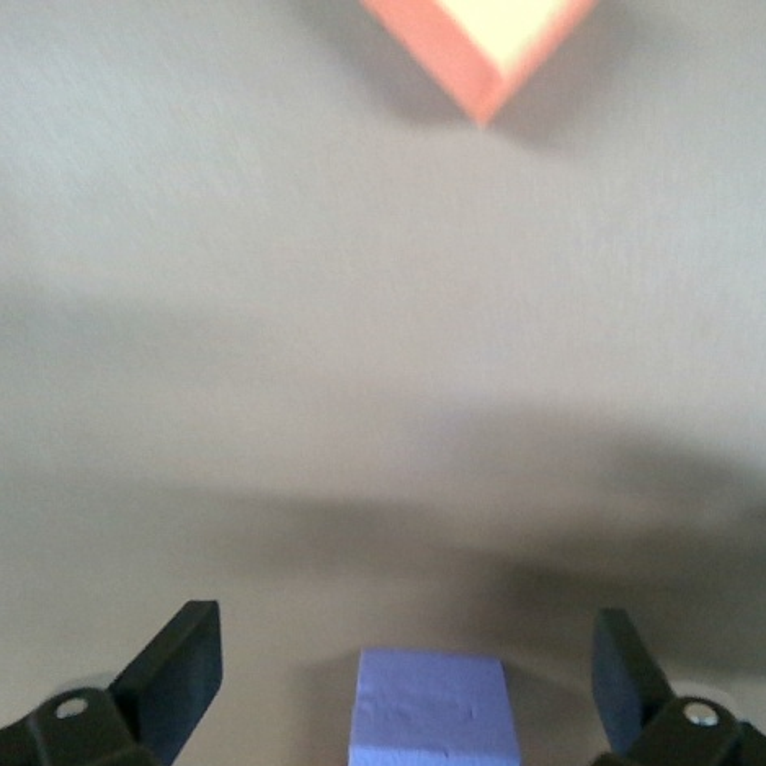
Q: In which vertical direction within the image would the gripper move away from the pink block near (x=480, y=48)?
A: down
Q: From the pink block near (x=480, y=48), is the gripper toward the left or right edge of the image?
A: left
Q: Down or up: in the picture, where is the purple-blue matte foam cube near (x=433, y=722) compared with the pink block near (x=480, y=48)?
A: down
